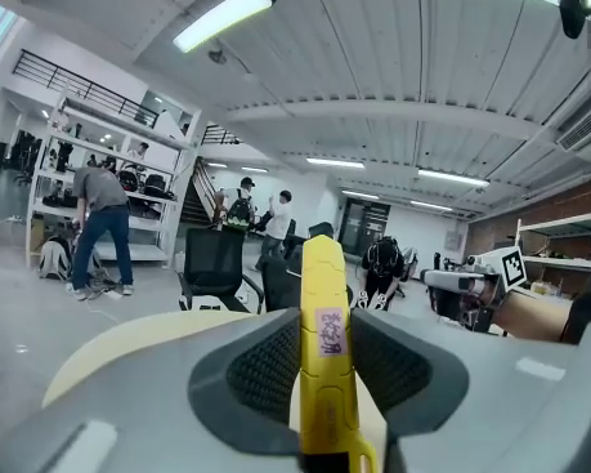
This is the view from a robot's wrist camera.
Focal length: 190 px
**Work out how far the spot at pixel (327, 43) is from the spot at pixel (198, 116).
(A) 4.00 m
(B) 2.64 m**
B

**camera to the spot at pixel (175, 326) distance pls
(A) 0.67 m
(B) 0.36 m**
A

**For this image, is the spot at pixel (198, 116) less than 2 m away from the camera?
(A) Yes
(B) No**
B

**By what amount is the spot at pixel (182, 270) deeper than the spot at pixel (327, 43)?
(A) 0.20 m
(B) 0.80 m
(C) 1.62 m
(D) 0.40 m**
C

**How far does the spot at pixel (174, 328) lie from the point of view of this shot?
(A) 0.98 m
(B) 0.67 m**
B

